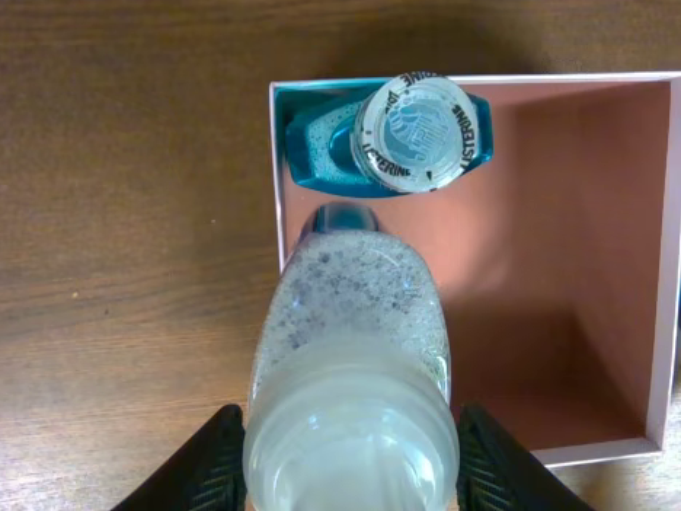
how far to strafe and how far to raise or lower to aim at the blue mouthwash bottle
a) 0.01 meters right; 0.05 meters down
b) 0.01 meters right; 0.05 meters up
b) 0.01 meters right; 0.05 meters up
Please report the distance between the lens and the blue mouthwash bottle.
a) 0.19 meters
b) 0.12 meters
b) 0.12 meters
